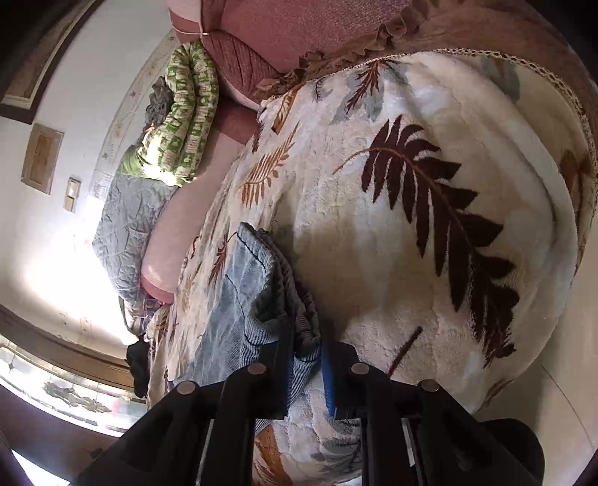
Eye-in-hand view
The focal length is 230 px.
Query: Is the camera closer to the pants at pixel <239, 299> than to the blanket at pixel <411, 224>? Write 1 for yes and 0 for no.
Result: 0
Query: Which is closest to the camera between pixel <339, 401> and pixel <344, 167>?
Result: Pixel <339, 401>
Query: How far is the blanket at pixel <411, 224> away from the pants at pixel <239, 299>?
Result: 17.1 centimetres
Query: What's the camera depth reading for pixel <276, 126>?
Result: 40.4 centimetres
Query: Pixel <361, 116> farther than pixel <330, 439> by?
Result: 5.8 centimetres
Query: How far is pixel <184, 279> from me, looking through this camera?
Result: 65.5 centimetres
